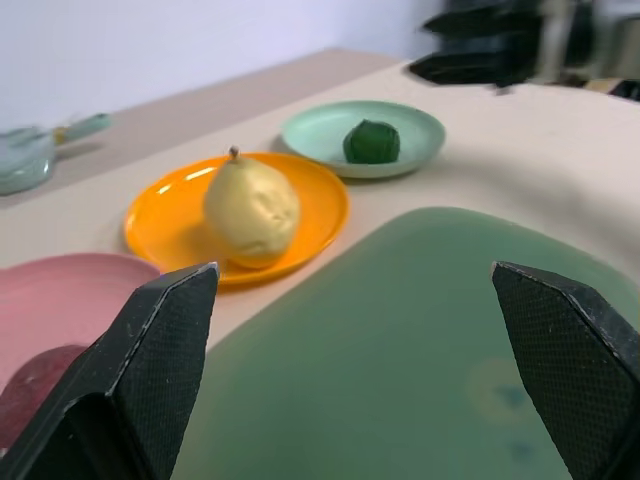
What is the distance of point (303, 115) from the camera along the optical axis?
52.1 cm

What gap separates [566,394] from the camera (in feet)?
0.24

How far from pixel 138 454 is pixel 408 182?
389 millimetres

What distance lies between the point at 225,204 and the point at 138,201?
0.422 ft

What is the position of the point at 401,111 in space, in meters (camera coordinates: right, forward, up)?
(0.109, 0.528, 0.176)

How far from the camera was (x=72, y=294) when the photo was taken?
11.23 inches

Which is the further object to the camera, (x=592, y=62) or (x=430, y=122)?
(x=430, y=122)

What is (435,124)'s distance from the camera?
48.5 cm

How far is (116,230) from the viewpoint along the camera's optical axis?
35.7 cm

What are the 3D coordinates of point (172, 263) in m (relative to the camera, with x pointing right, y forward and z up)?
(-0.115, 0.310, -0.016)

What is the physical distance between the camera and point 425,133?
48.9 centimetres

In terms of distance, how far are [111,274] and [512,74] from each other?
0.36 meters

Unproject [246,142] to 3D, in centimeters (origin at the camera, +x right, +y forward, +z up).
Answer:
(-9.4, 50.8, 12.9)

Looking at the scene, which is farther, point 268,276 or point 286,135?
point 286,135

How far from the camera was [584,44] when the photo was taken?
301 millimetres

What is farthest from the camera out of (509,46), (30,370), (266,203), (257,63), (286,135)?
(257,63)

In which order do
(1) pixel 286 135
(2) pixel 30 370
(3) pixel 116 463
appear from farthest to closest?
(1) pixel 286 135
(2) pixel 30 370
(3) pixel 116 463

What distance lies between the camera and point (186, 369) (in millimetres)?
77

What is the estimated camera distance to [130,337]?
0.06m

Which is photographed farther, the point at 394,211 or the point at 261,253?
the point at 394,211

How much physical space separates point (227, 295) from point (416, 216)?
18.2 centimetres

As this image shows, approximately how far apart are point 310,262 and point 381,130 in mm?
177

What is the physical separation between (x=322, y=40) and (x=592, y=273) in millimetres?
769
